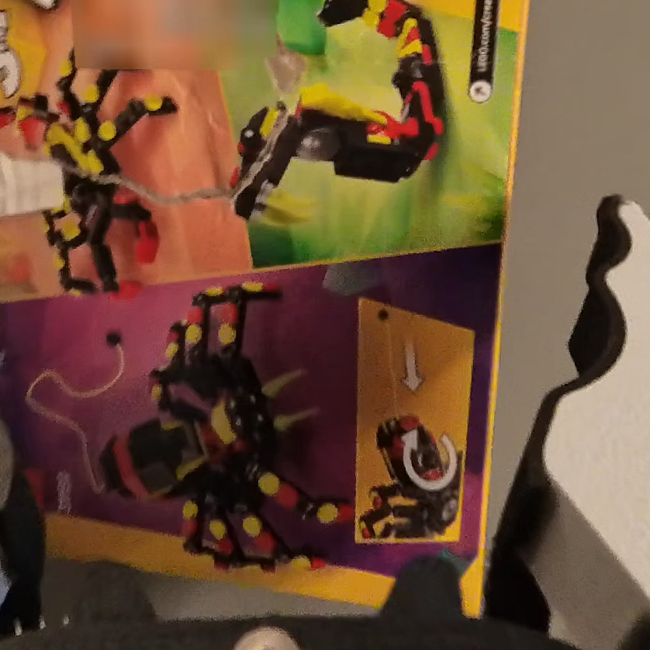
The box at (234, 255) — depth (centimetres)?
Roughly 14.4 cm.

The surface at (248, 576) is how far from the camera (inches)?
Roughly 6.5 in from the viewpoint.

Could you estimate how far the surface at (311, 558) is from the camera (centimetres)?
The surface at (311, 558) sits about 16.2 cm away.

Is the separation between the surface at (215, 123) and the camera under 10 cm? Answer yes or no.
No.

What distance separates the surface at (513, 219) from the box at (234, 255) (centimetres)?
It's about 11.9 cm.

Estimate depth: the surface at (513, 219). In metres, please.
0.223 m.

